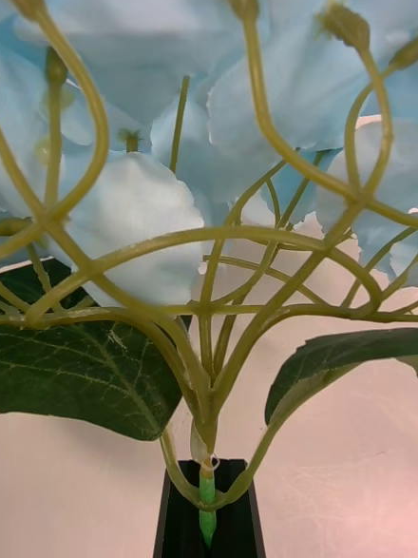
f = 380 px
The spot at (126,442) is at a depth of 16.9 cm.
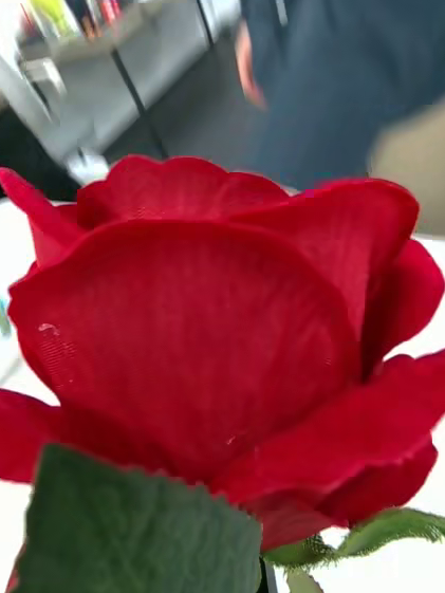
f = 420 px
The spot at (49,52) is at a depth of 191.2 cm.
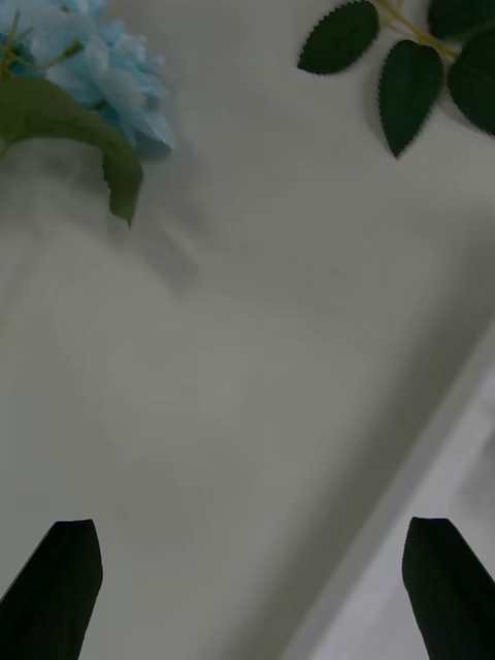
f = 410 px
The spot at (236,8) is at a depth of 24.5 cm.
